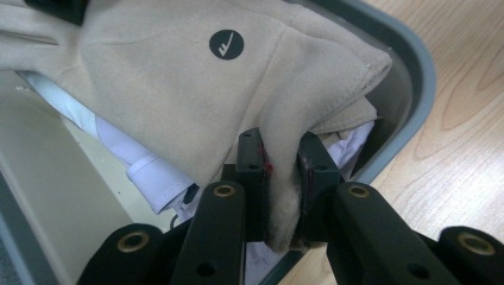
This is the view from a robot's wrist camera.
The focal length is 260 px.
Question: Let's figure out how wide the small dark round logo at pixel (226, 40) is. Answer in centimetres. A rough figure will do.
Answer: About 2 centimetres, judging by the image.

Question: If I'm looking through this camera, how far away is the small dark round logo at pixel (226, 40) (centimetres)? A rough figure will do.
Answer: 13 centimetres from the camera.

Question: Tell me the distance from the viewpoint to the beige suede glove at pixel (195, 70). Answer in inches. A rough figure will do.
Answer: Roughly 5 inches.

